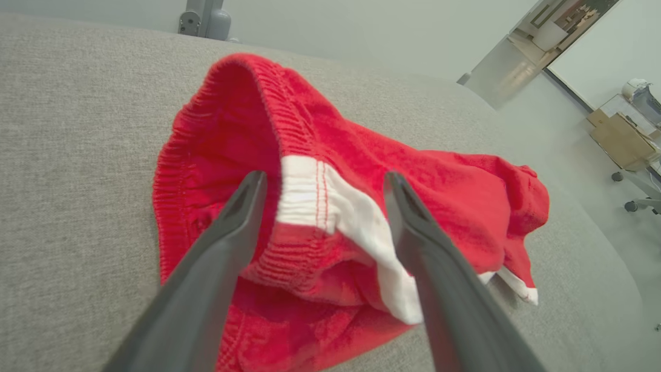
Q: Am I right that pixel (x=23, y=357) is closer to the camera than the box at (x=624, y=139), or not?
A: Yes
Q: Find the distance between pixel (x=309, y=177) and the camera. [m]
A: Estimated at 0.099 meters.
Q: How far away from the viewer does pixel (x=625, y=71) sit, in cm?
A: Close to 285.1 centimeters.
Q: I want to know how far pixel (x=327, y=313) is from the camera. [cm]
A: 15.2 centimeters from the camera.
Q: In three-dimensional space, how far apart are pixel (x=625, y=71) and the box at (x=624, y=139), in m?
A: Somewhere around 0.832 meters.
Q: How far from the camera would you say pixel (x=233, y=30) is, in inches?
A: It's 23.5 inches away.
